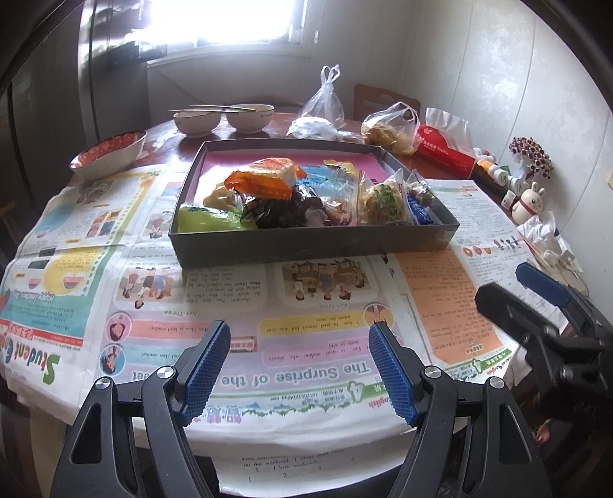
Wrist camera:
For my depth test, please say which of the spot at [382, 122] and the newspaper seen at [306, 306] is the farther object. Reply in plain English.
Between the spot at [382, 122] and the newspaper seen at [306, 306], the one lying at greater depth is the spot at [382, 122].
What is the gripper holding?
The gripper's jaws are open and it isn't holding anything.
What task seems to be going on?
It looks like packaged items are being picked from or sorted into a box on a table, though the photo doesn't show which.
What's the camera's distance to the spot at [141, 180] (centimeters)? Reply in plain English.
The distance between the camera and the spot at [141, 180] comes out to 29.5 centimetres.
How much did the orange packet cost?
Can't tell from the photo.
